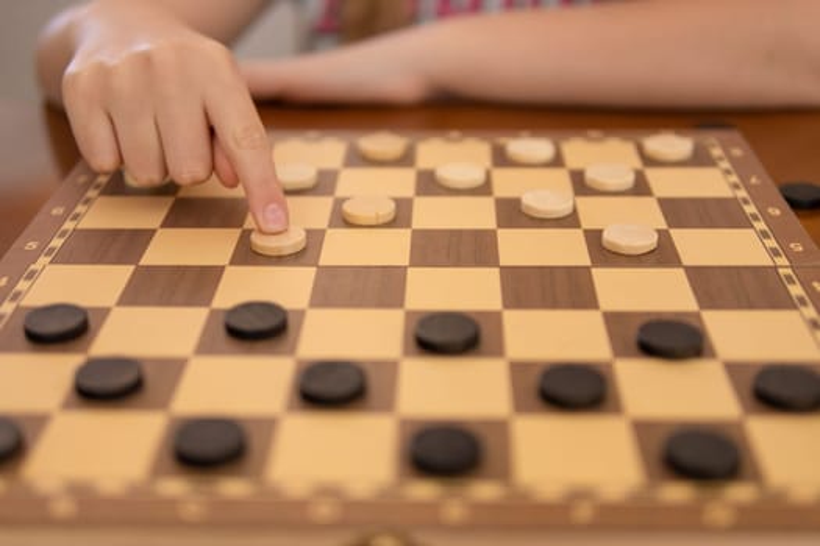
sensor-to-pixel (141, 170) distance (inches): 25.2
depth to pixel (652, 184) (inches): 25.6
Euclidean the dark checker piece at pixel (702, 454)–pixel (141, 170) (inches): 11.6
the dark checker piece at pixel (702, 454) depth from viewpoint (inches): 17.9
